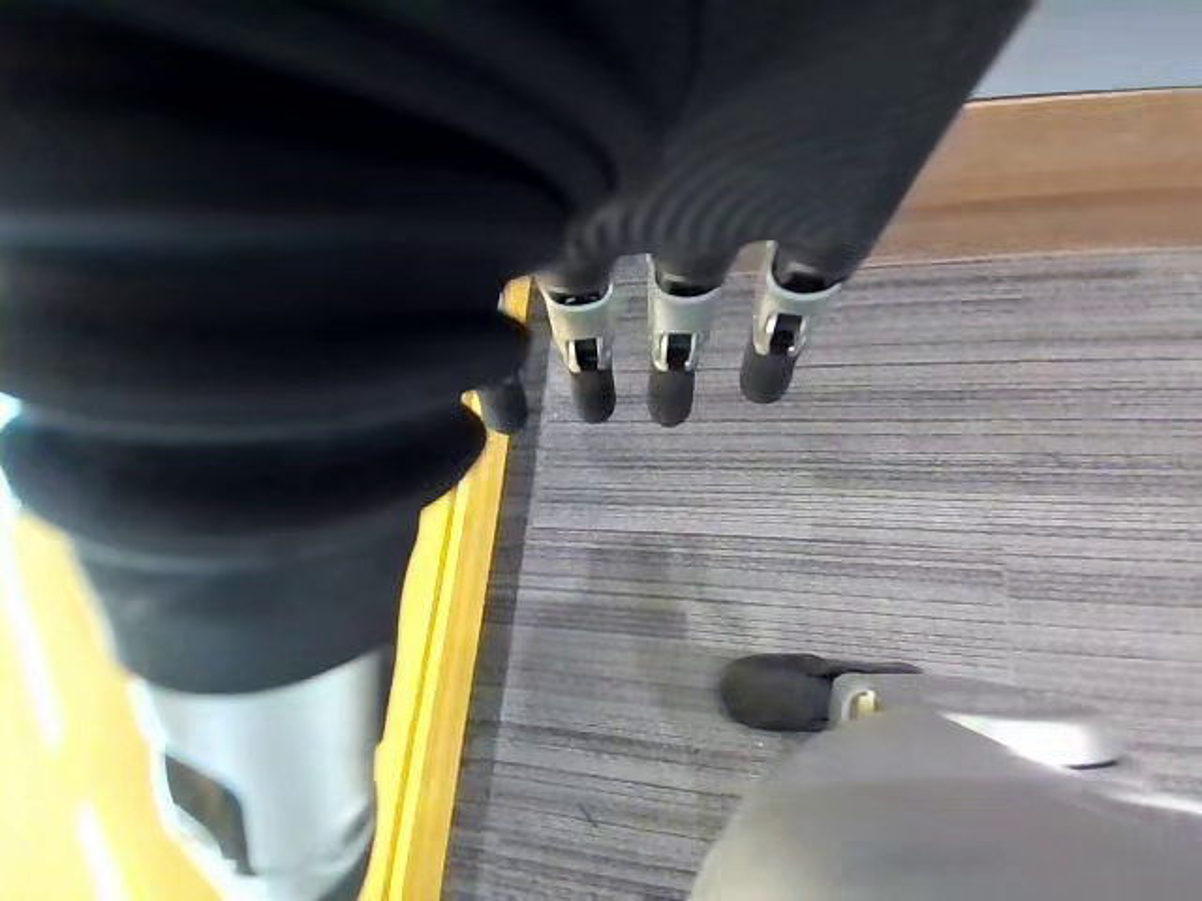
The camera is 0.629m above the floor.
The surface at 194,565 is 0.583m above the floor.
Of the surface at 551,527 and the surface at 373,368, the surface at 551,527 is lower.
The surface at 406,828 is 0.187m above the floor.
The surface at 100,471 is 0.593m above the floor.
